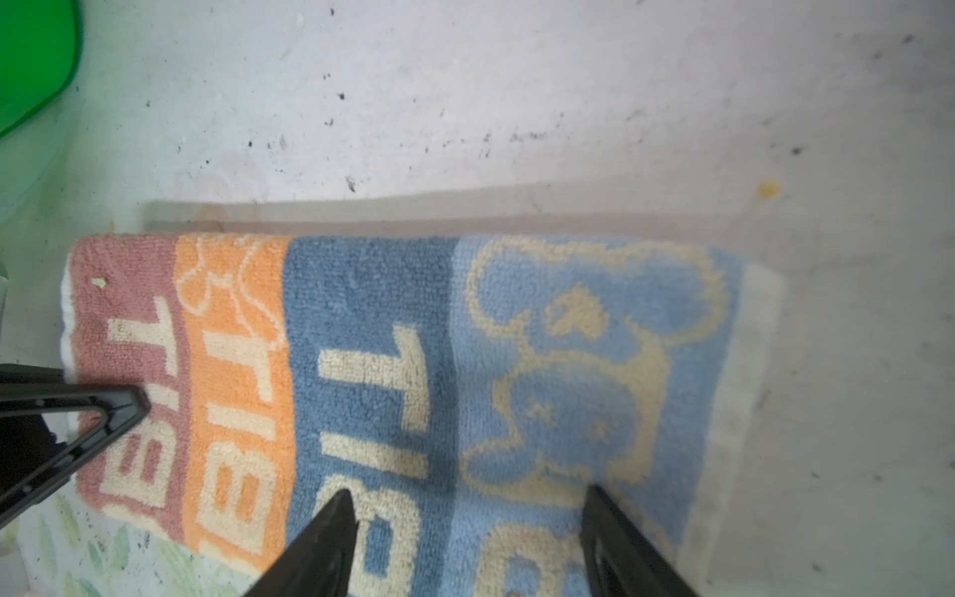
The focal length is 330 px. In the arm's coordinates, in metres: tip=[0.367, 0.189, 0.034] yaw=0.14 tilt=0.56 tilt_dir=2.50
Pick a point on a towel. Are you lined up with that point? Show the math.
Towel: at (469, 376)
Spot straight below the gripper: (477, 487)
Offset right in the image ≈ -0.002 m
Offset up in the image ≈ 0.033 m
Image right, in the arm's axes = (cos(yaw), sin(yaw)) = (cos(0.14), sin(0.14)) = (0.990, 0.140)
Image up, in the arm's axes = (-sin(yaw), cos(yaw)) = (-0.140, 0.990)
Move = offset right × image right + offset up × image up = -0.002 × (0.990, 0.140) + 0.033 × (-0.140, 0.990) = (-0.007, 0.032) m
Target = tip + move = (0.367, 0.189) + (-0.007, 0.032) = (0.360, 0.221) m
Distance to move = √((-0.007)² + 0.032²) = 0.033 m
Lined up (within 0.02 m)? 0.033 ≥ 0.02, so no
